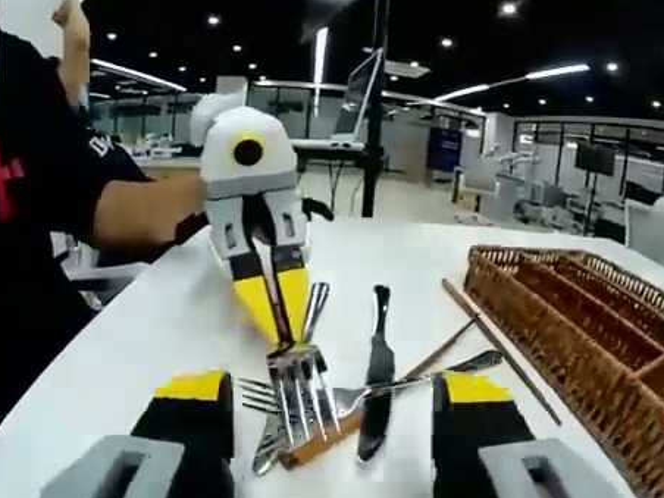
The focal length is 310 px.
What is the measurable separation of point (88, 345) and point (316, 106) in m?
5.817

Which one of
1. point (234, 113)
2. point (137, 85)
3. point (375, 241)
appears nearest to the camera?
point (234, 113)

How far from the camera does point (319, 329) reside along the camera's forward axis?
0.848 feet

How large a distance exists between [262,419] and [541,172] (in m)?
6.365

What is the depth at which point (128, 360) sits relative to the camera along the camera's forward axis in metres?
0.183

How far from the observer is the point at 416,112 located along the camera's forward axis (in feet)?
17.399

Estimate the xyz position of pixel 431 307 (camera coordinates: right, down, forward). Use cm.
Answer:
(10.3, 6.2, 30.8)

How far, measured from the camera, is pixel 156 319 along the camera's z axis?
9.38 inches

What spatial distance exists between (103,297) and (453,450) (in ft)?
1.936

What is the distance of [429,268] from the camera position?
16.33 inches

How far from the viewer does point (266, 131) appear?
216 mm

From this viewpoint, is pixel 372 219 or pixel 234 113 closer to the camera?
pixel 234 113

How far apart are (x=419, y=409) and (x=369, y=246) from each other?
32.0cm

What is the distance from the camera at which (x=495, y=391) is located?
0.285 ft

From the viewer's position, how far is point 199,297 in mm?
285

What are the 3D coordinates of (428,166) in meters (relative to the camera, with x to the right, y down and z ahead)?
(1.779, -1.506, 5.390)

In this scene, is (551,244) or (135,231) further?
(551,244)

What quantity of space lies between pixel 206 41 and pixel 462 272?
5.409 m

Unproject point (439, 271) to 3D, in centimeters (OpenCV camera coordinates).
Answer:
(14.7, 3.1, 40.5)

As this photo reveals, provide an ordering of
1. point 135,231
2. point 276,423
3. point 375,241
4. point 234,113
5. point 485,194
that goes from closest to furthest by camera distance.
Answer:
point 276,423
point 234,113
point 135,231
point 375,241
point 485,194

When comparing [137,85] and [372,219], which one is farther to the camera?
[137,85]

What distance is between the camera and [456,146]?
5.234 m

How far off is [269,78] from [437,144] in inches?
133.86
